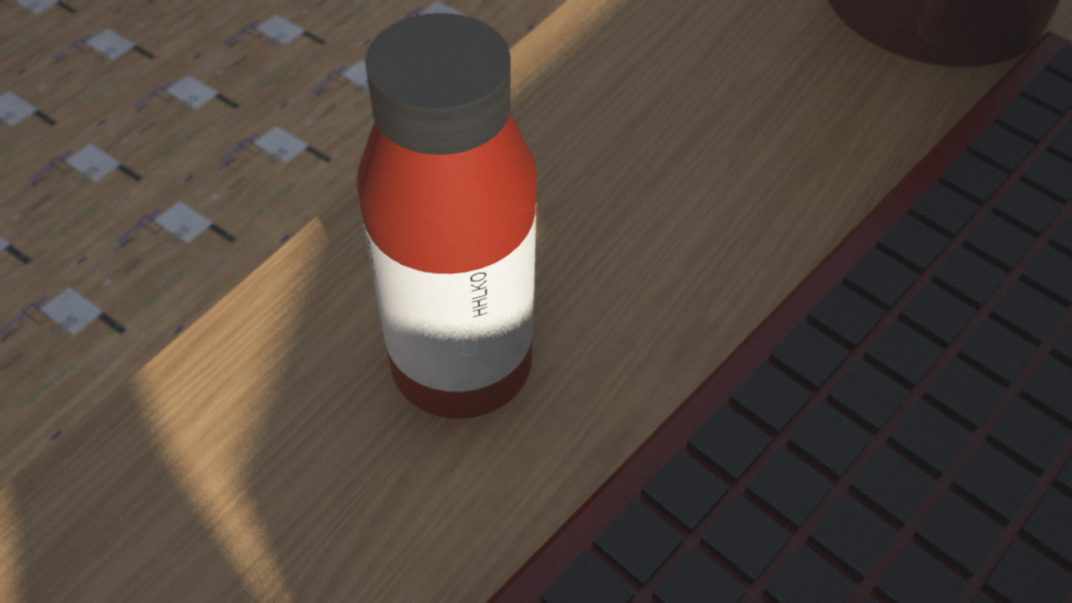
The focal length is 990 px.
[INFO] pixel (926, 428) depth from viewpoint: 26.4 cm
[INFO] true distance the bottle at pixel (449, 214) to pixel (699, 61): 19.4 cm
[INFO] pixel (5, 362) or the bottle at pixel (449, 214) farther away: pixel (5, 362)
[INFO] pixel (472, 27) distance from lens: 21.1 cm
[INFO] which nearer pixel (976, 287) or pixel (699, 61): pixel (976, 287)
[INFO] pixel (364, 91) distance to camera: 151.0 cm
